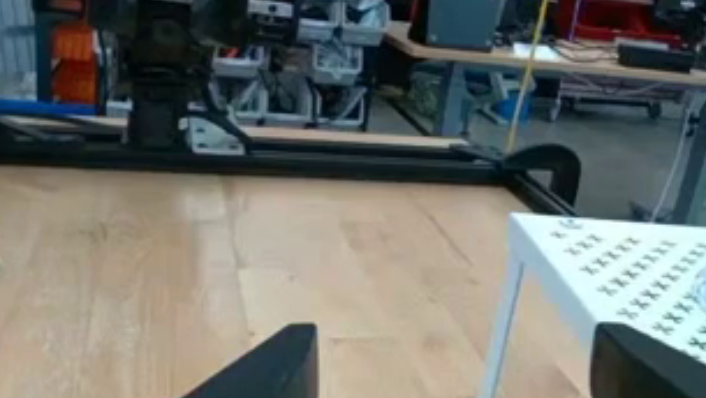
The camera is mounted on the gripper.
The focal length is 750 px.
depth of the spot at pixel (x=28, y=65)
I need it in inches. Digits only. 105.2
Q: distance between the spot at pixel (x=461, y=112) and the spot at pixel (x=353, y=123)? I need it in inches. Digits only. 25.5
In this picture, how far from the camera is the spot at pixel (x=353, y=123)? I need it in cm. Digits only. 244.0
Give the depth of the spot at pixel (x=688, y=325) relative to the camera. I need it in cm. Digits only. 23.5
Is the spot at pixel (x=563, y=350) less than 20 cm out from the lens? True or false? false
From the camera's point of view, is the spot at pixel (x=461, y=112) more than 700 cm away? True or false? false
